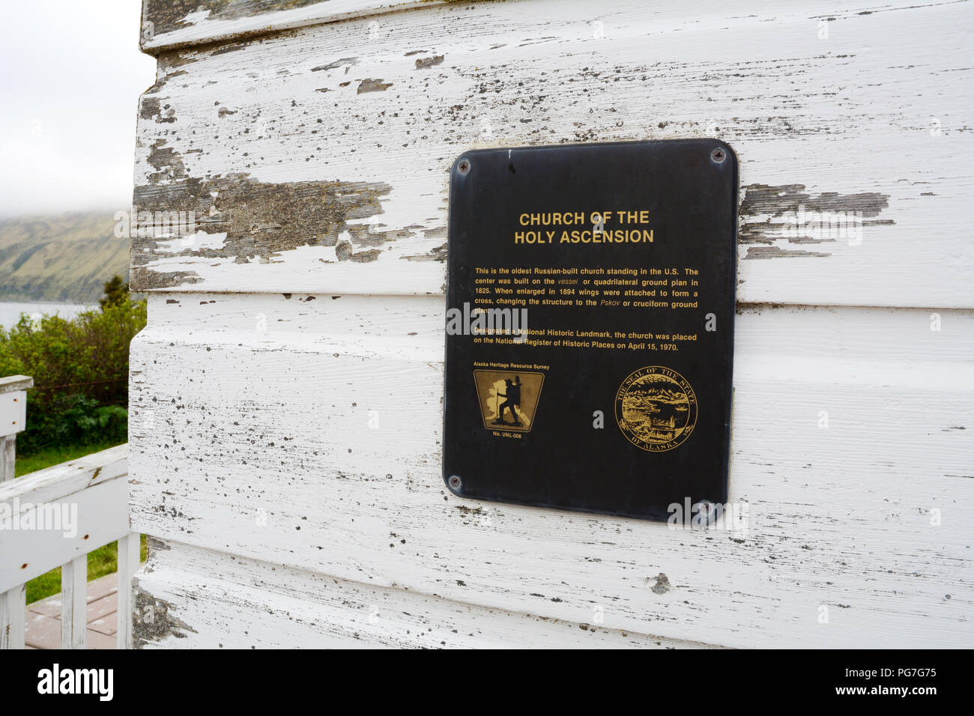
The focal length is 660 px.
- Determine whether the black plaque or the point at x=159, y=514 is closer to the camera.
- That would be the black plaque.
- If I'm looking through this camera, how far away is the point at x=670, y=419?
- I'd estimate 0.535 meters.
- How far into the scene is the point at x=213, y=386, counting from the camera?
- The depth is 0.672 meters.
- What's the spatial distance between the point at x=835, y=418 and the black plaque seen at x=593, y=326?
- Roughly 0.202 meters in a straight line.
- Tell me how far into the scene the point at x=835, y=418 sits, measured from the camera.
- Looks like 0.513 meters.
